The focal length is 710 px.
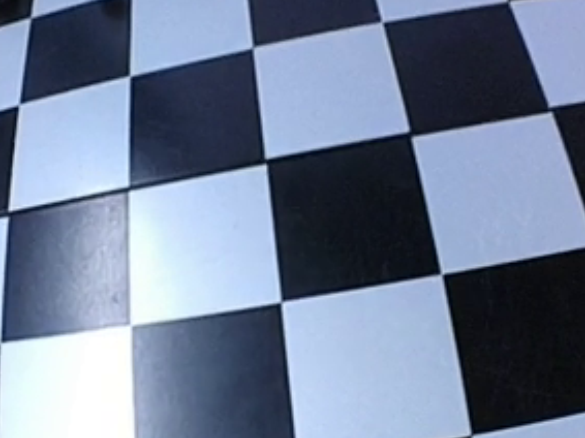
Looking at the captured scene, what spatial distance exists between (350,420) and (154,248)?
0.055m

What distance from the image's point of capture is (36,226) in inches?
6.15

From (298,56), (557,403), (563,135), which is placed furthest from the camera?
(298,56)

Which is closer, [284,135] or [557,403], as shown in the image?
[557,403]

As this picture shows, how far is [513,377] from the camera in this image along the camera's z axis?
0.124 metres

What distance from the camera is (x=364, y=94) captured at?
0.512 feet

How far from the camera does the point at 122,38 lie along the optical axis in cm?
17.7

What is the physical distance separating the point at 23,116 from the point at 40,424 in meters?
0.080

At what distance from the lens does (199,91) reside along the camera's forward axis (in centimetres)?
16.4

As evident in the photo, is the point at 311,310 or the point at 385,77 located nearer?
the point at 311,310

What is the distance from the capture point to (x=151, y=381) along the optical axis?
0.444ft

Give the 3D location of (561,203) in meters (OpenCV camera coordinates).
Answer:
(0.054, -0.003, 0.137)

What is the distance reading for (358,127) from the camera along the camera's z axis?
0.152 metres

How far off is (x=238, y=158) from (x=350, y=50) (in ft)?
0.122

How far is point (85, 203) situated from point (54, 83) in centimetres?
3.9

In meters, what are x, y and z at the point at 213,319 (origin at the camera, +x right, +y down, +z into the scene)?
(-0.015, 0.020, 0.139)

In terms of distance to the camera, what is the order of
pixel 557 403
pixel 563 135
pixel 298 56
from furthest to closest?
pixel 298 56
pixel 563 135
pixel 557 403

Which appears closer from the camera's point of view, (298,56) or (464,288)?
(464,288)

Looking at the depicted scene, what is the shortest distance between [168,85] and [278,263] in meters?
0.055

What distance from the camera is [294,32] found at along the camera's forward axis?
0.167 m

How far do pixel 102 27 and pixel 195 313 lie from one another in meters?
0.086

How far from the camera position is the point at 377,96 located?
15.5 centimetres

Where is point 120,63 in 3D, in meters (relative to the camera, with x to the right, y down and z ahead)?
(-0.043, -0.040, 0.173)
